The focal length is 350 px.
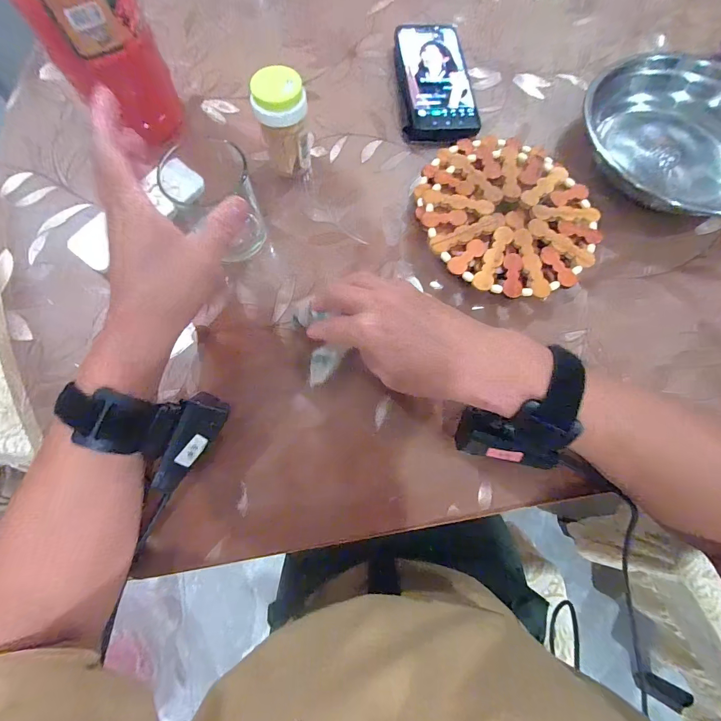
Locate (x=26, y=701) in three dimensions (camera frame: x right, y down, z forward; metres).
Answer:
(-0.162, 0.166, 0.169)

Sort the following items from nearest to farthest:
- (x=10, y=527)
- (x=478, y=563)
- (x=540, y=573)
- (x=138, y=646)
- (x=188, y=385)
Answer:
(x=10, y=527), (x=188, y=385), (x=478, y=563), (x=540, y=573), (x=138, y=646)

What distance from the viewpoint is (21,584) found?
202 mm

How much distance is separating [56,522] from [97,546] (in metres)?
0.03

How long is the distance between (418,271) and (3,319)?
38.4cm

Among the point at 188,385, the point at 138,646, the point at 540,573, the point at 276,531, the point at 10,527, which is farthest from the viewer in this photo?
the point at 138,646

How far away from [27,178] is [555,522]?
1.30 meters

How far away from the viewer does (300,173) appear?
1.217 ft

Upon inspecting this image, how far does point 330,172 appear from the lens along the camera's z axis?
14.80 inches

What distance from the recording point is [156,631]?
0.88 m

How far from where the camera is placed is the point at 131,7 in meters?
0.29

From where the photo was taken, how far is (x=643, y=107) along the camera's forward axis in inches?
15.04

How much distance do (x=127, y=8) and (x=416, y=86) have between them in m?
0.28

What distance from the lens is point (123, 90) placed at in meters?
0.33

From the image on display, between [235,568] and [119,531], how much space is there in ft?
2.78

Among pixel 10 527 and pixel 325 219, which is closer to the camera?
pixel 10 527

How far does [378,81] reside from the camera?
1.363 feet

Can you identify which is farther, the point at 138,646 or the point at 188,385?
the point at 138,646

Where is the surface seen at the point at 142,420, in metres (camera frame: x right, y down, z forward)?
(-0.145, 0.040, 0.232)

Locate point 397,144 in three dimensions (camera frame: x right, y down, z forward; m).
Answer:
(0.042, -0.242, 0.389)

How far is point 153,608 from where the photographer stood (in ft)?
2.92

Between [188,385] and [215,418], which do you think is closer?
[215,418]

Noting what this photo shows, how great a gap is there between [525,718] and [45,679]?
0.26m
